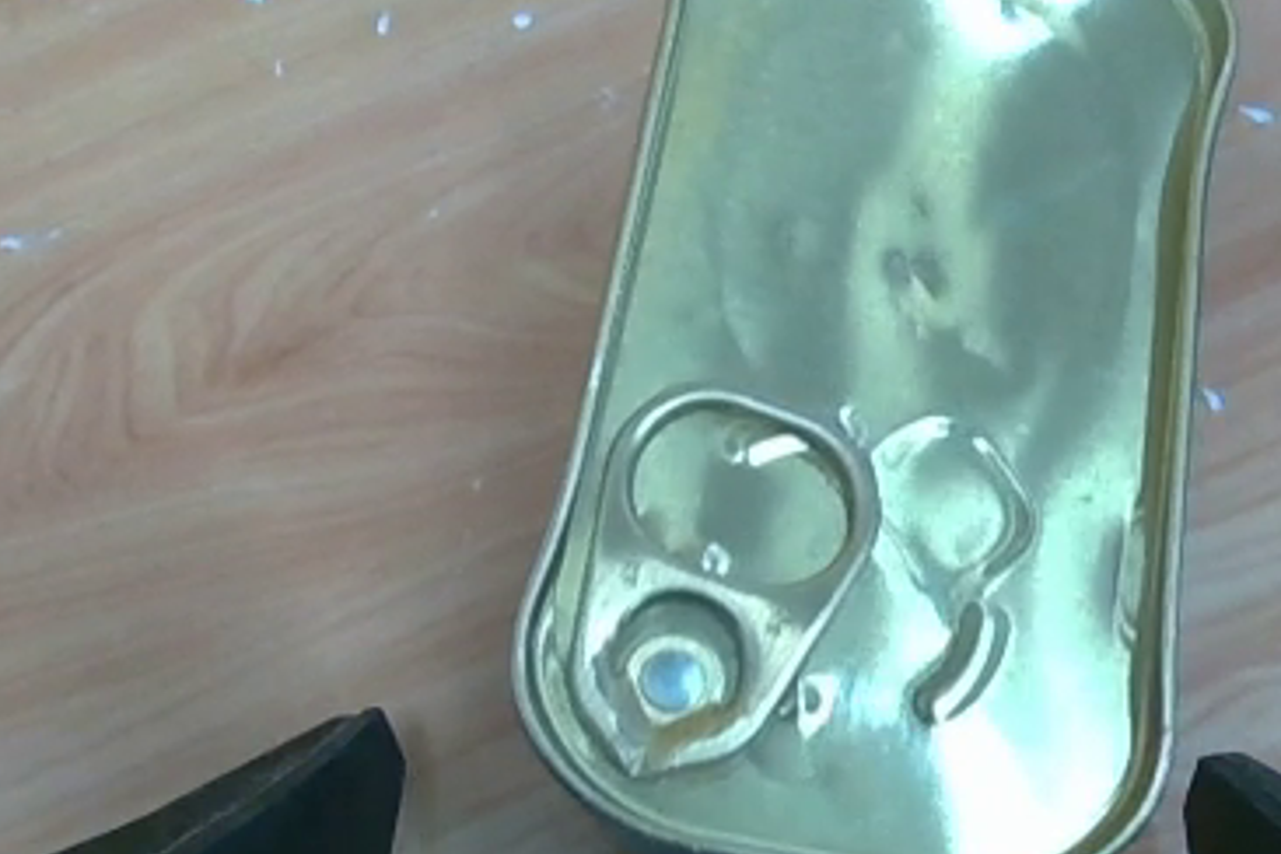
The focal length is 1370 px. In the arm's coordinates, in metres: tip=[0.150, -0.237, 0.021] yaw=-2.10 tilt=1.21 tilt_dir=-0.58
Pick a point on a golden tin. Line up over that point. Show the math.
Golden tin: at (841, 645)
Spot straight below the gripper: (791, 774)
Gap right in the picture ≈ 0.000 m
Gap up in the picture ≈ 0.004 m
Picture right, in the arm's axes = (cos(yaw), sin(yaw)) = (cos(-2.10), sin(-2.10)) = (-0.505, -0.863)
Picture up, in the arm's axes = (-sin(yaw), cos(yaw)) = (0.863, -0.505)
Move = gap right × picture right + gap up × picture up = 0.000 × (-0.505, -0.863) + 0.004 × (0.863, -0.505) = (0.003, -0.002) m
Goal = tip + move = (0.150, -0.237) + (0.003, -0.002) = (0.153, -0.239) m
Length of the move = √(0.003² + (-0.002)²) = 0.004 m
Lined up before moving (within 0.02 m)? 0.004 < 0.02, so yes
